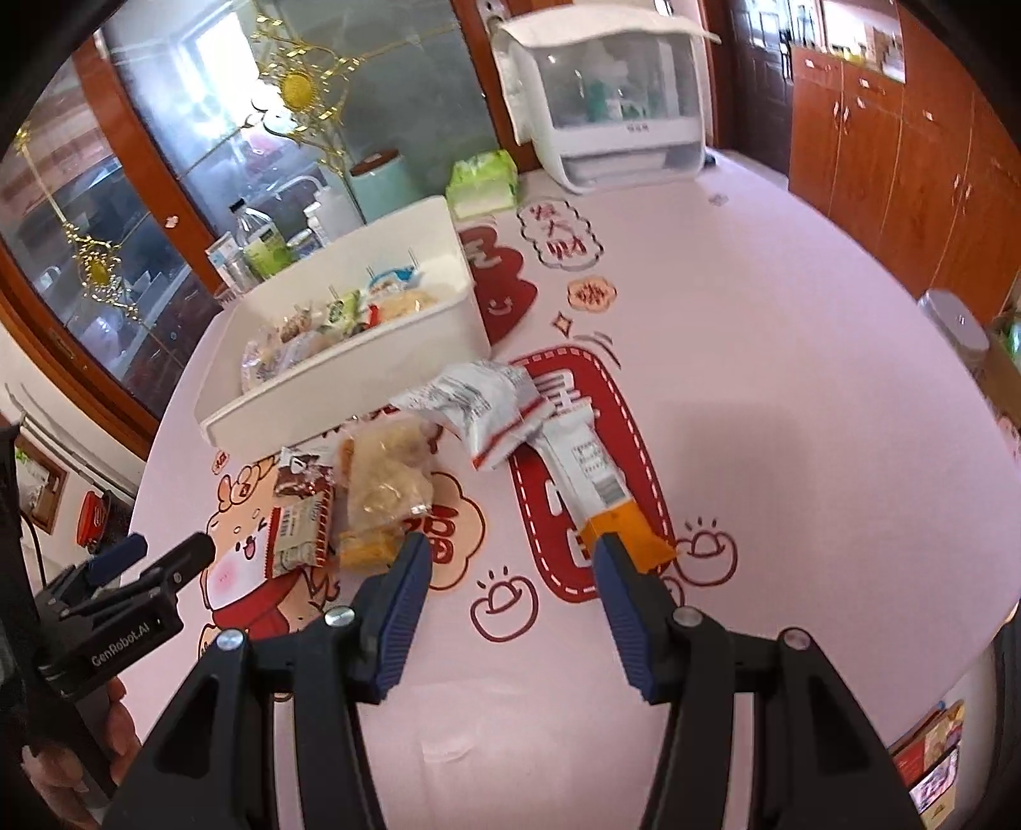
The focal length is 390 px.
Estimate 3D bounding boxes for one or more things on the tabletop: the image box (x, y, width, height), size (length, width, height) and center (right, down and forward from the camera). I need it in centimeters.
1. white orange snack package: [391, 360, 164, 110], [9.1, 7.5, 6.3], [-2.3, -0.4, 28.1] cm
2. red beige snack packet: [266, 489, 67, 89], [8.5, 6.2, 2.3], [-17.8, 9.9, 27.9] cm

